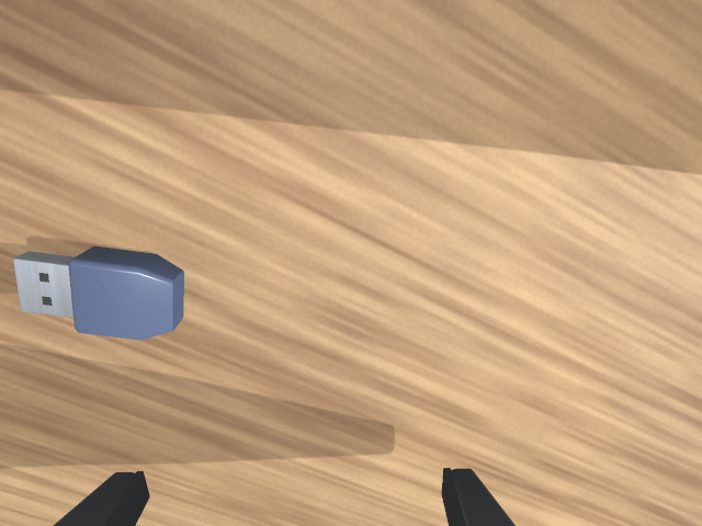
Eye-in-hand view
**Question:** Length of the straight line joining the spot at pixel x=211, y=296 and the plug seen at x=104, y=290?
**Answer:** Around 0.021 metres.

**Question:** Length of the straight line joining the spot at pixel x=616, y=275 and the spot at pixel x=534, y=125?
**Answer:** Around 0.040 metres.

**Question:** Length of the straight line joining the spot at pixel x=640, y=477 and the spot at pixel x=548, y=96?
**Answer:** Around 0.107 metres.

